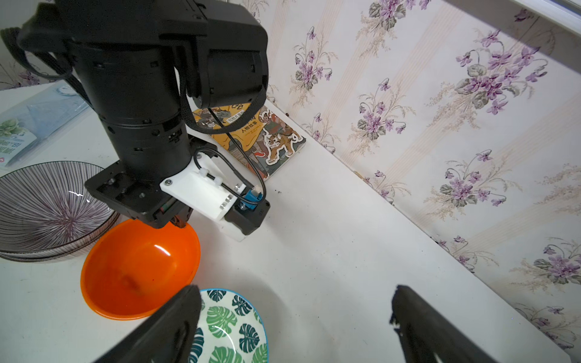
Lining my fingers up with the orange bowl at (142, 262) takes a sideways move of 19.3 cm left.
Depth-wise, along the approach, the orange bowl lies in front of the fingers by 12.3 cm.
